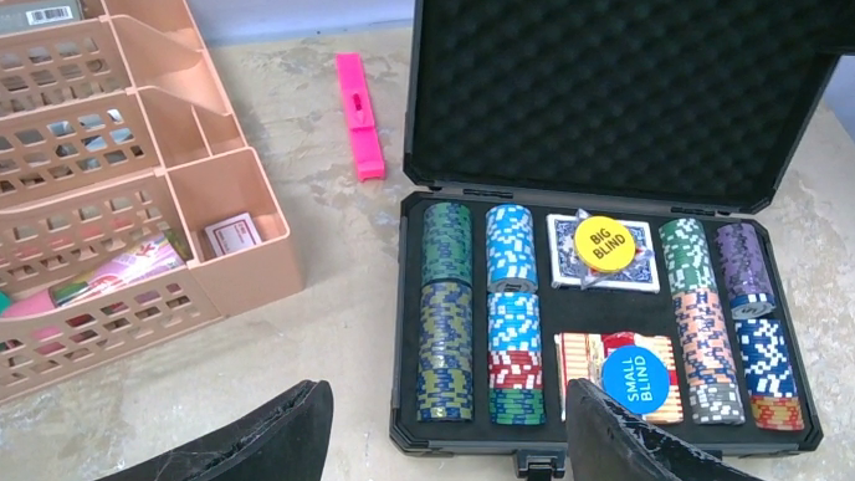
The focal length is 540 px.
Straight-line range from the fingertips to the peach organizer at pixel column 96, row 158: 439 mm.
